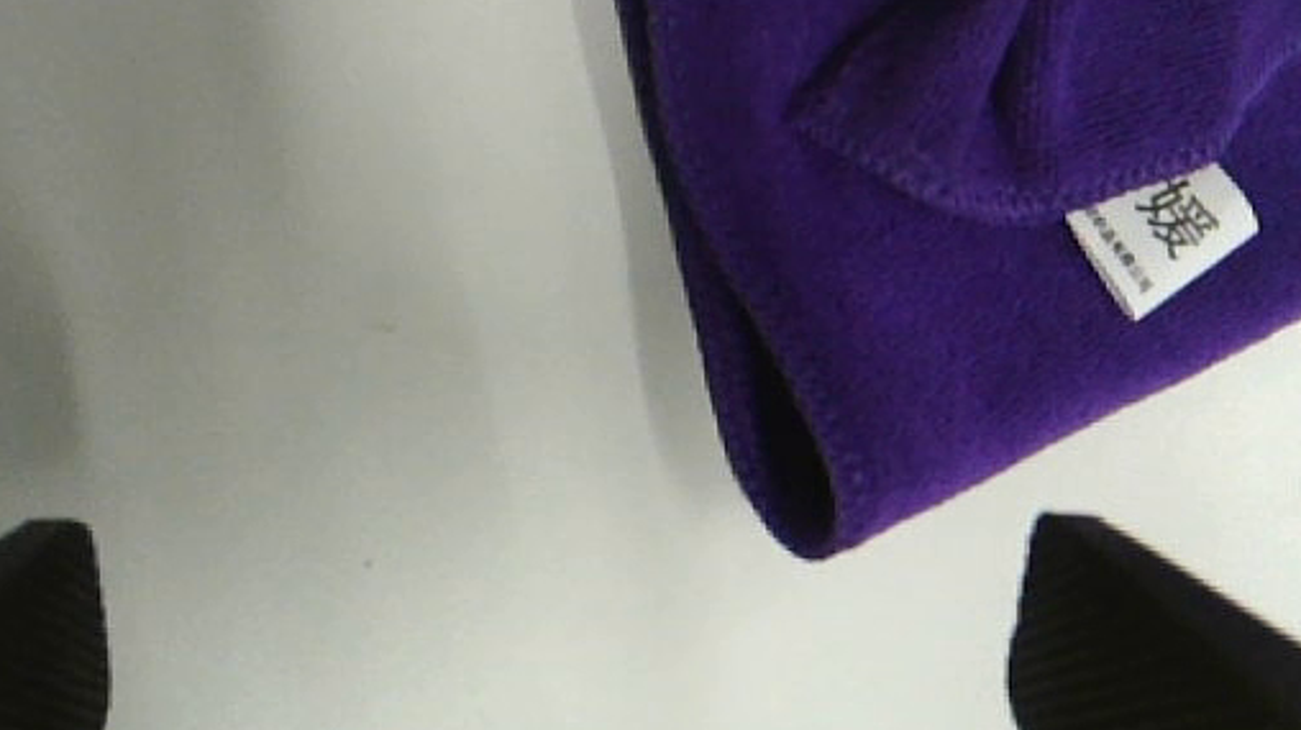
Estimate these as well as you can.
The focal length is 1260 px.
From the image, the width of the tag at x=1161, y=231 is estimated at 2.0cm.
